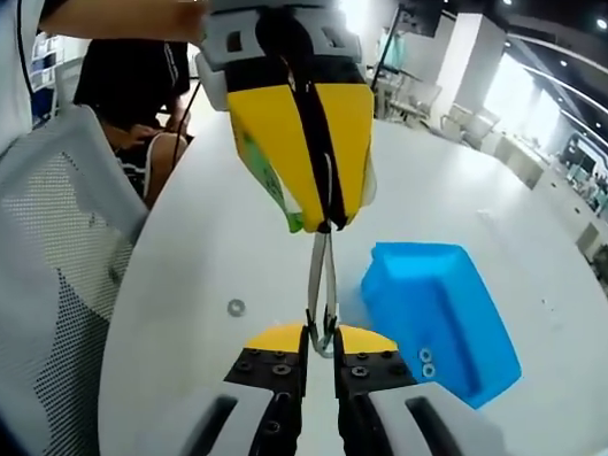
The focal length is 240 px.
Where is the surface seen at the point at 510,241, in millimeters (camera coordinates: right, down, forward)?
(416, 35, 360)

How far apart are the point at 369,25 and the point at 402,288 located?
12.646 feet

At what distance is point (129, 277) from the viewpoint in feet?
0.632

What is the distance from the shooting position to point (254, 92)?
0.246ft

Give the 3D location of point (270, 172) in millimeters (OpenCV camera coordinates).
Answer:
(-11, -17, 76)

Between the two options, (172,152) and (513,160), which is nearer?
(172,152)

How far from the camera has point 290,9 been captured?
0.093 meters

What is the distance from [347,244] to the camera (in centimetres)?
28.3

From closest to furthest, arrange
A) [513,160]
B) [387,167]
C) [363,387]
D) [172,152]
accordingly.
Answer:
[363,387] → [387,167] → [172,152] → [513,160]

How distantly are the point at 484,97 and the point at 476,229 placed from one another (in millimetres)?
4163

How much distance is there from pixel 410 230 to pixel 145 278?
0.337 meters

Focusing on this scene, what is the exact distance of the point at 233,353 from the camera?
171 millimetres

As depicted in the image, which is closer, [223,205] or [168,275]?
[168,275]

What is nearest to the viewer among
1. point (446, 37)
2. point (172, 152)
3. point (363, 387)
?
point (363, 387)

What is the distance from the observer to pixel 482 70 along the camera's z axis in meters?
2.456

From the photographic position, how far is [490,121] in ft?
6.084

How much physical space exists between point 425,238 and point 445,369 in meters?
0.192

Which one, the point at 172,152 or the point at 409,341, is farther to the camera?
the point at 172,152

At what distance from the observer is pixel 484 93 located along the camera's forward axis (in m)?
2.713

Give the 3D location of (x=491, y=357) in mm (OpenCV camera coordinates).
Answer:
(178, 132, 159)

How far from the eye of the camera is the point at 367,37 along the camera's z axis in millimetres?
2621

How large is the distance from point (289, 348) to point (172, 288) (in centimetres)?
16.1

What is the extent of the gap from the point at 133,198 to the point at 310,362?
0.259 metres
